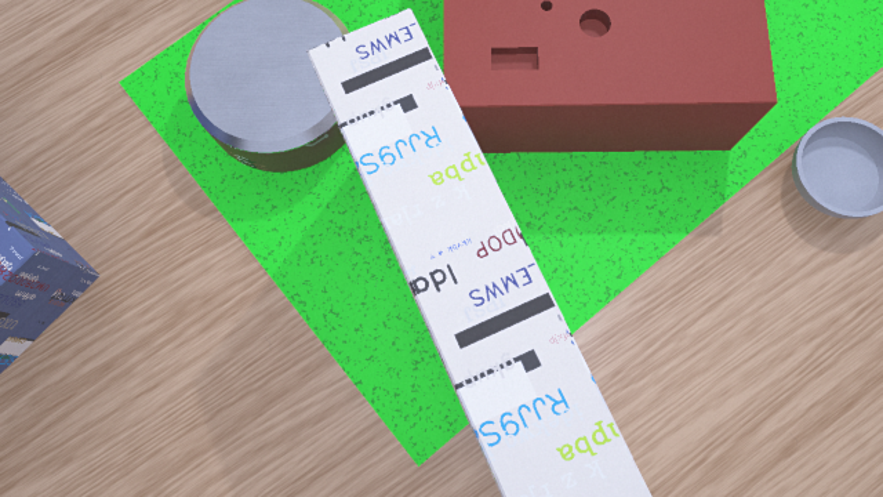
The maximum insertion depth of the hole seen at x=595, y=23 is 0.008 meters.
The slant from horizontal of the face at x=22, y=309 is 90°.
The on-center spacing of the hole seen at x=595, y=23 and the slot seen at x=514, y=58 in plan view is 0.040 meters.
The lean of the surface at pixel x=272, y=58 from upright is 90°.
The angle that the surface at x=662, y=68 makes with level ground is 0°.
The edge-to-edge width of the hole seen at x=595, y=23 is 0.014 meters.
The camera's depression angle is 76°.
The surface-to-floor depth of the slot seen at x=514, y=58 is 0.006 meters.
